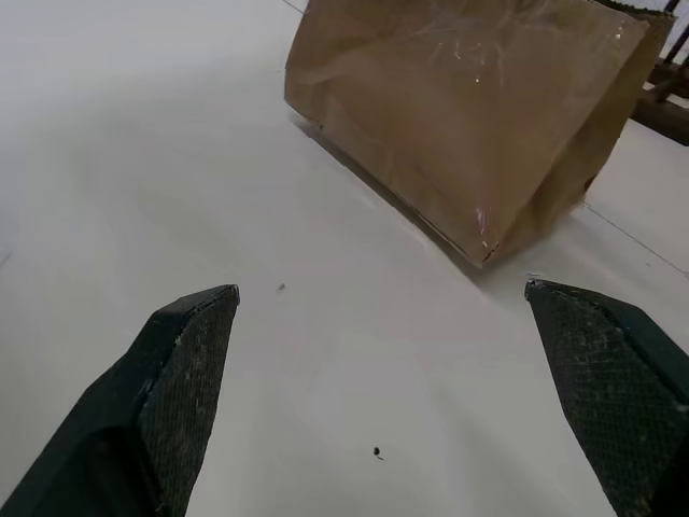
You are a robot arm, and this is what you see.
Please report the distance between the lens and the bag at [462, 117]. 22 centimetres
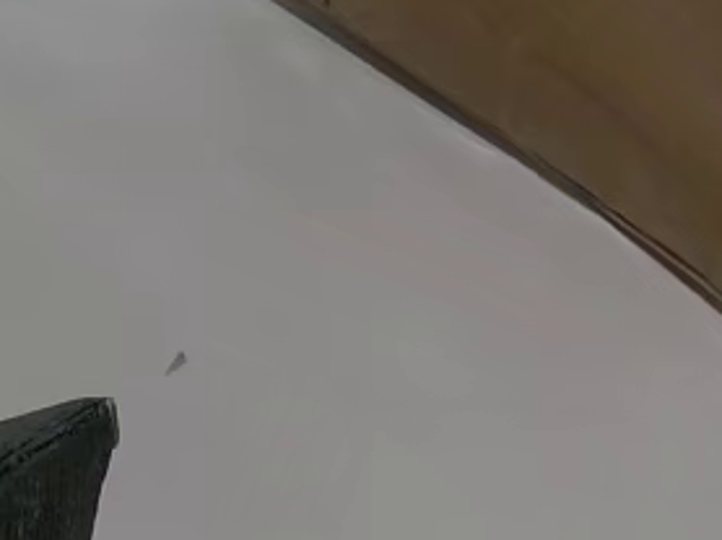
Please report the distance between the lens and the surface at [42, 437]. 9 centimetres
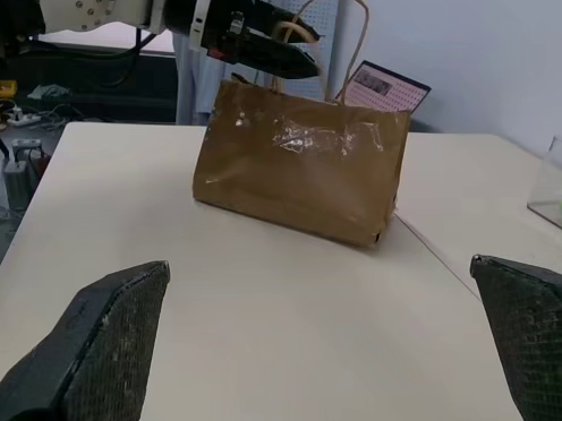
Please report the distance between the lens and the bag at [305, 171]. 43 centimetres
